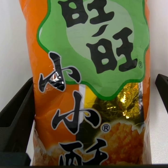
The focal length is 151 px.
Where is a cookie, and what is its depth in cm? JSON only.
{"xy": [89, 81], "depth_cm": 8.4}
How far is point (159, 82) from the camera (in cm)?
11.6
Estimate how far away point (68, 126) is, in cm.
8.4
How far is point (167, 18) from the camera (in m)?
0.131
